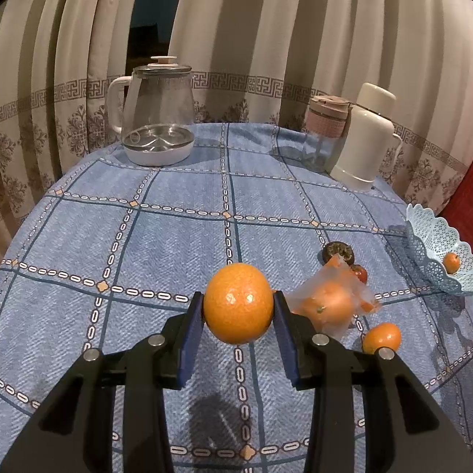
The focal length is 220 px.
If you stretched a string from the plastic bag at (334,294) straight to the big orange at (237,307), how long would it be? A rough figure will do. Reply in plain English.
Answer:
Looks like 105mm.
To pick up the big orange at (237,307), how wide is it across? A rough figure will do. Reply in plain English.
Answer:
34mm, roughly.
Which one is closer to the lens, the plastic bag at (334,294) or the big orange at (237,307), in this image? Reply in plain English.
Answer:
The nearer one is the big orange.
